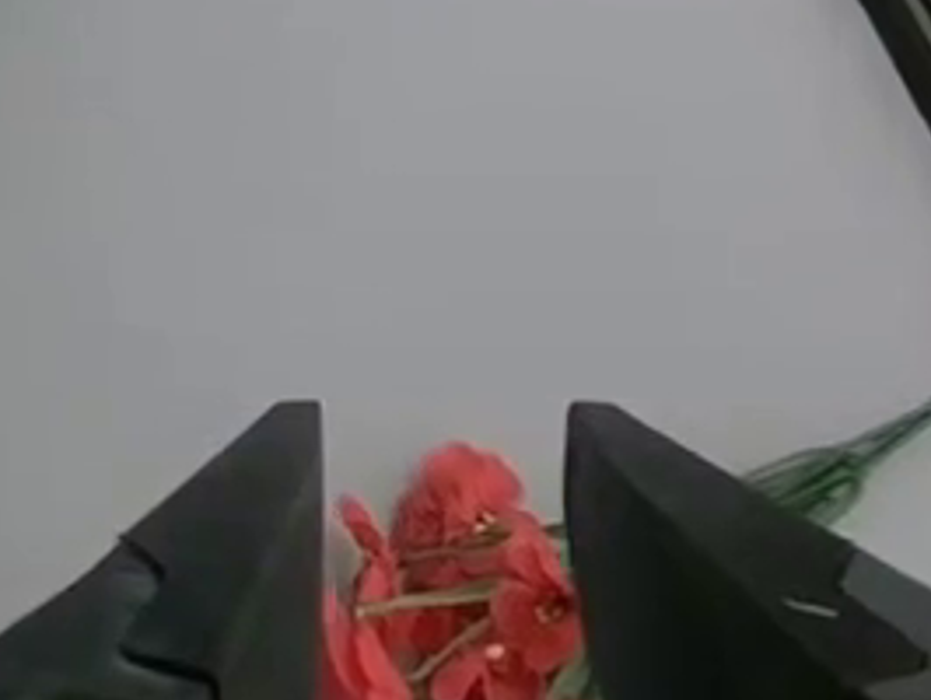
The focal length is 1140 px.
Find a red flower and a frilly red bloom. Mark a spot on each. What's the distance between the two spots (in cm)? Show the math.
Red flower: pixel (362, 684), depth: about 23.9 cm
Frilly red bloom: pixel (533, 600), depth: about 26.3 cm
Gap across the image: about 4.2 cm
Depth gap = 26.3 - 23.9 = 2.4 cm
Straight-line distance = sqrt(gap across the image^2 + depth gap^2) = sqrt(4.2^2 + 2.4^2) = 4.8 cm
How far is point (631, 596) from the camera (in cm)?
8.5
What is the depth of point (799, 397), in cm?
35.1
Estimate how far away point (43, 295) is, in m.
0.320
